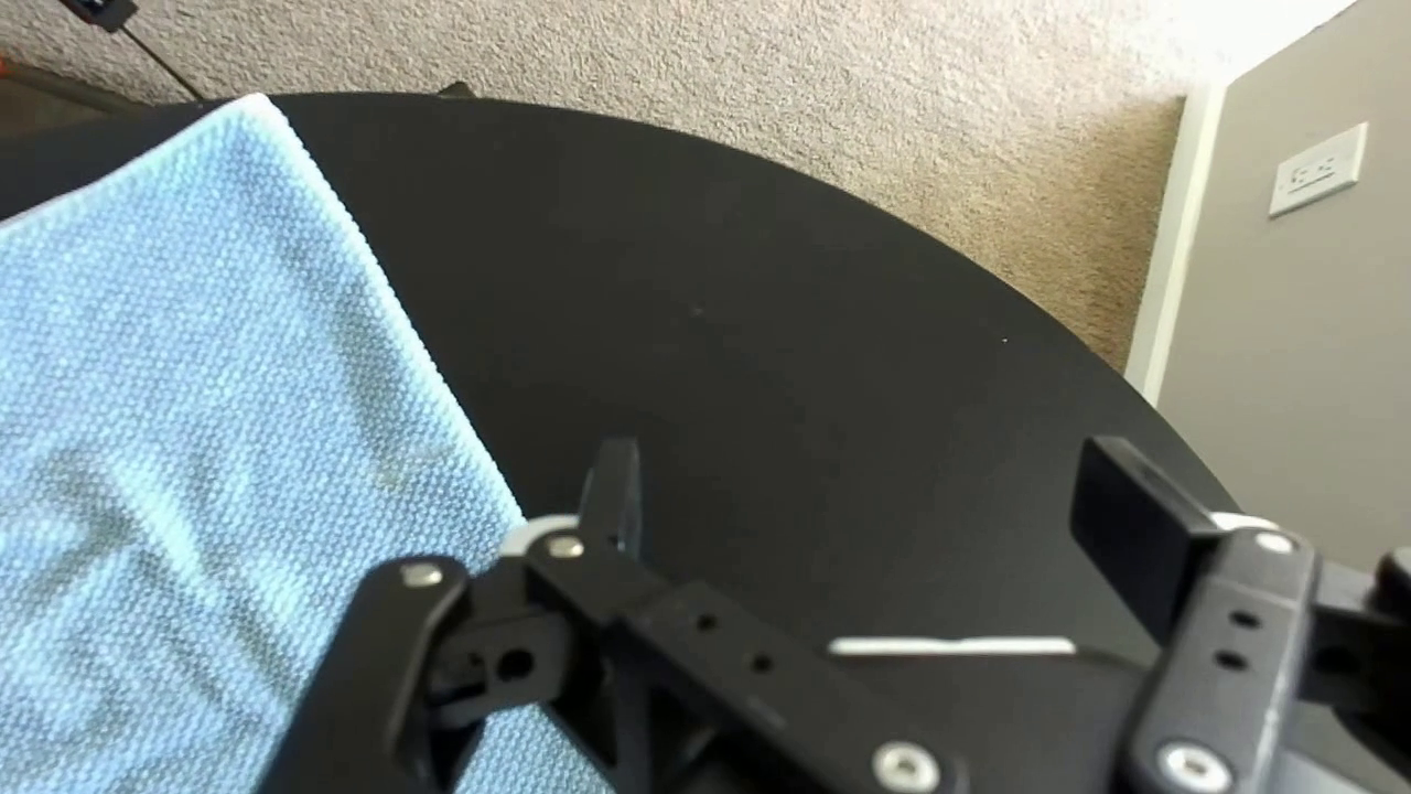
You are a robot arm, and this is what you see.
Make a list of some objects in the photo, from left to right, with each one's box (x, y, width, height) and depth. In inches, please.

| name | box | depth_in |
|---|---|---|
| light blue towel | [0, 96, 602, 698] | 14.5 |
| white electrical outlet | [1269, 122, 99, 95] | 40.7 |

